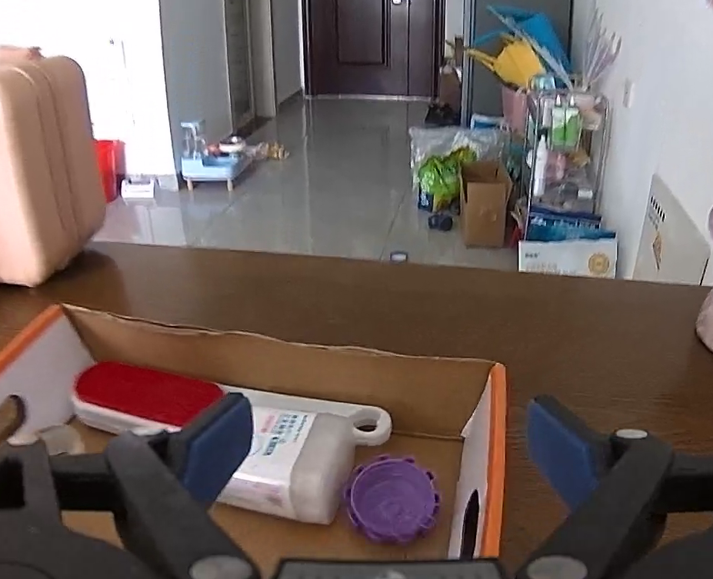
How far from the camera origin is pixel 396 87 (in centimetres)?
448.3

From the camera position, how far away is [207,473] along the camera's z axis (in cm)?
11.0

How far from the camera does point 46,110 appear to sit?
0.493 m

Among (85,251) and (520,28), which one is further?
(520,28)

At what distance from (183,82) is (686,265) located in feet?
8.469

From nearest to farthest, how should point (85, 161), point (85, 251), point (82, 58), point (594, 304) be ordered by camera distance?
1. point (594, 304)
2. point (85, 161)
3. point (85, 251)
4. point (82, 58)

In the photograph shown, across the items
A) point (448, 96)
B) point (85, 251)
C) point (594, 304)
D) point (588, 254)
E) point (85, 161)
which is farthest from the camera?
point (448, 96)

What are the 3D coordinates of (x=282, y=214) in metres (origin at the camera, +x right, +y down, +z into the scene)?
(-0.341, -0.340, 2.605)

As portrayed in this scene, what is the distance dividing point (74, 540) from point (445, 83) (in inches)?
172.06

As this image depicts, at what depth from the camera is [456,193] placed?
8.044 ft

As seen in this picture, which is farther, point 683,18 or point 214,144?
point 214,144

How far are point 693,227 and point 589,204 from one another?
2.981 ft

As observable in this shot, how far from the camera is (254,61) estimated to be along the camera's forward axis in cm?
375.7

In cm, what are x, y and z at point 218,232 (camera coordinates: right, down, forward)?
(-60.6, -24.6, 246.2)

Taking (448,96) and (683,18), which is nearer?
(683,18)

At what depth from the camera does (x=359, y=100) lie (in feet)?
14.897

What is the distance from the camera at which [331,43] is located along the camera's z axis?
4387 millimetres

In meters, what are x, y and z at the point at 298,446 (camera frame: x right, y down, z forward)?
(-0.033, 0.088, 0.313)

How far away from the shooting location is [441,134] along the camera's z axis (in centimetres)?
269.1

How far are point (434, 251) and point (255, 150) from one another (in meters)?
1.419

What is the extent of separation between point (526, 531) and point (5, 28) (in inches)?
134.61

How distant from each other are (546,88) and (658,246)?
1.040 metres

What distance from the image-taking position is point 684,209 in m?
1.097
